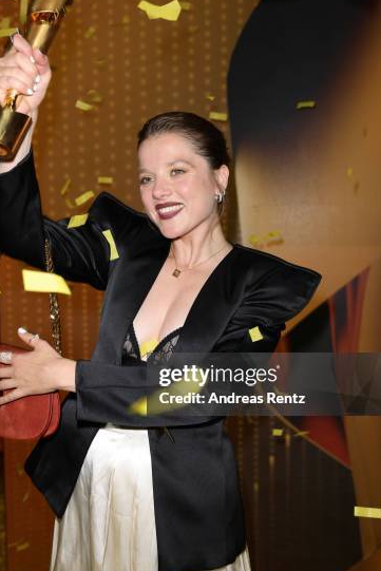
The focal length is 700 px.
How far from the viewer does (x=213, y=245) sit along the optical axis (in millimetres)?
2010

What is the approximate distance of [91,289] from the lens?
3.24 m

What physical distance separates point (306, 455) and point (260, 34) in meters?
1.92

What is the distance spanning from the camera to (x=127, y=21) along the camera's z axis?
3.06 m

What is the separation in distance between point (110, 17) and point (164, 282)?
1609 mm

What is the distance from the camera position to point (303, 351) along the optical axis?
320 cm

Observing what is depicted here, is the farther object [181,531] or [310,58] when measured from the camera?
[310,58]

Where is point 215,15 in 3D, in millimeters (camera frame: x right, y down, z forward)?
(111, -1181, 3051)

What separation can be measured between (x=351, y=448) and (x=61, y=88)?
2.08 meters

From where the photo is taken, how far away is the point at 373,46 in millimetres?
2991

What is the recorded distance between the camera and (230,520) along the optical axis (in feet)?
6.16

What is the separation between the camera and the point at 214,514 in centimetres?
185

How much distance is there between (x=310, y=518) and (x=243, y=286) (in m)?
1.86

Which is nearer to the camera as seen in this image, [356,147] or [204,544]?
[204,544]

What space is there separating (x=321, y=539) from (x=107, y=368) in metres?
2.05

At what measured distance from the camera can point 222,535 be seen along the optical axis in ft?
6.08

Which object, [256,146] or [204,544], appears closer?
[204,544]

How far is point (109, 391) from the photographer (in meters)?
1.73

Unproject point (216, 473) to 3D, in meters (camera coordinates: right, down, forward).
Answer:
(0.07, 0.50, 1.87)

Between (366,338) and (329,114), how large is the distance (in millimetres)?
997

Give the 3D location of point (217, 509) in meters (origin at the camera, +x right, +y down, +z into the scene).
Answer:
(0.07, 0.59, 1.86)
